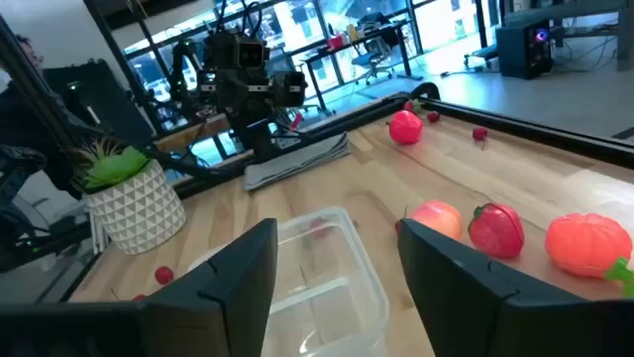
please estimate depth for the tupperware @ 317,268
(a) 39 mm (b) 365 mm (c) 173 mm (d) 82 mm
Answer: (b) 365 mm
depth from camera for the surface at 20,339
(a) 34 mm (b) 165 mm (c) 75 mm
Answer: (a) 34 mm
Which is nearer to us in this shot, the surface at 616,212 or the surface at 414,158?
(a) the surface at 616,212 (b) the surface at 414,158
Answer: (a) the surface at 616,212
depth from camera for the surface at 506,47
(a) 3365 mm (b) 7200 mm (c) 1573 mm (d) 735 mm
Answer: (a) 3365 mm
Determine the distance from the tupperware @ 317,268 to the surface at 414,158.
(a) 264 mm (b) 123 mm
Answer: (a) 264 mm
